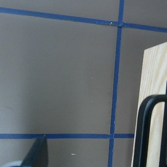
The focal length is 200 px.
**Where is the handle located at (145, 154) vertically relative to where my hand is pointing, in the wrist camera image, in inches? Just the number. Count down as positive.**
0.8

**side-to-side offset of the handle located at (145, 154) from fingertips
Use inches. Just the number. Use signs: + is right.**
1.4

**i need the depth for the handle located at (145, 154)
Use inches. Just the number.**
7.1

